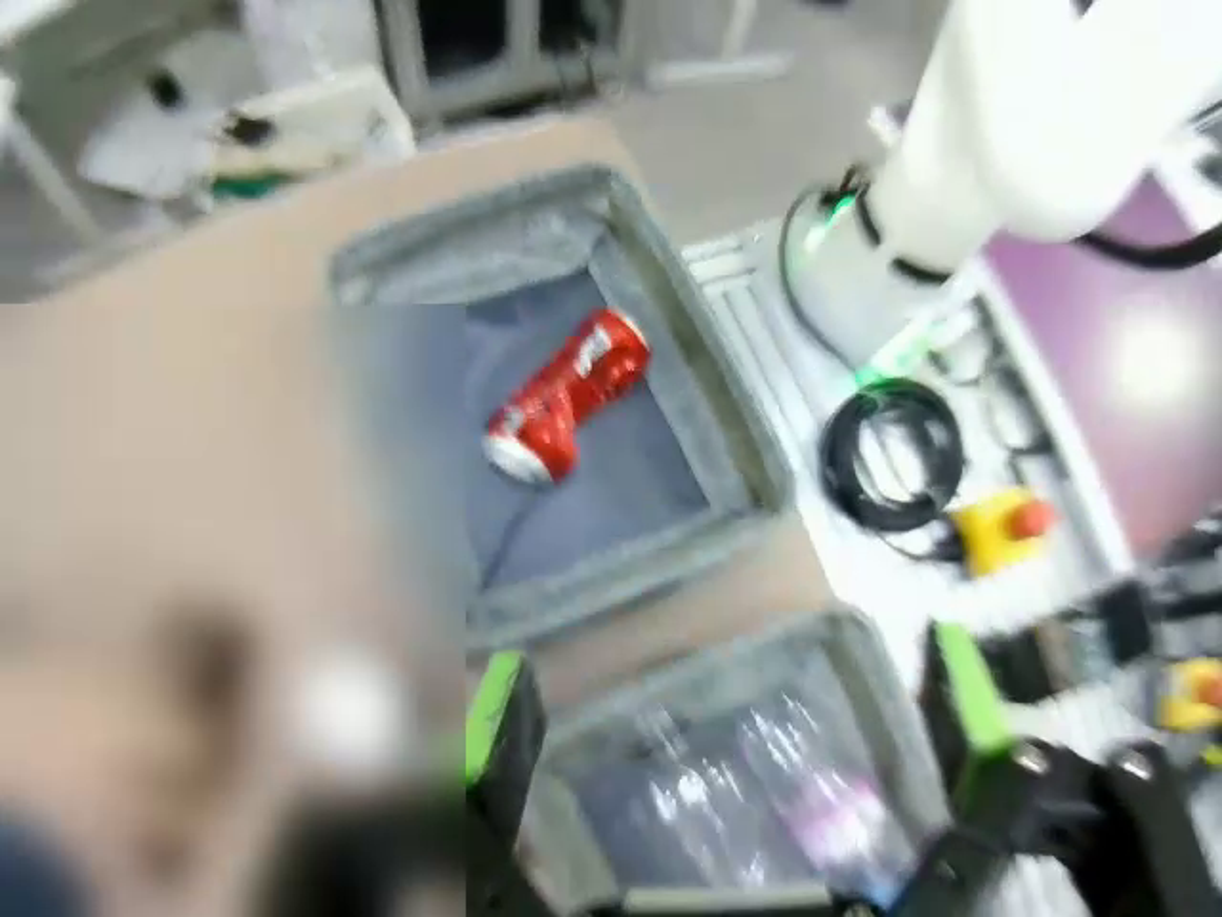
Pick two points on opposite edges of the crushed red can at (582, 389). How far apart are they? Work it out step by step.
True size ≈ 12.3 cm
Edge pixels: (505, 471), (638, 331)
Apparent size = sqrt((638 - 505)^2 + (471 - 331)^2) = 193 px
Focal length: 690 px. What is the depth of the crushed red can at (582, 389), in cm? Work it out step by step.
Distance = focal length * true size / apparent size = 690 * 12.3 / 193 = 44.0 cm
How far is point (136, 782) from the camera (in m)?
0.362
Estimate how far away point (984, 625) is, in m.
0.616
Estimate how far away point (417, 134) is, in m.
1.471
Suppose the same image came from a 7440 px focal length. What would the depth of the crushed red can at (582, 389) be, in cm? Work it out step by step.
Distance = focal length * true size / apparent size = 7440 * 12.3 / 193 = 474.2 cm
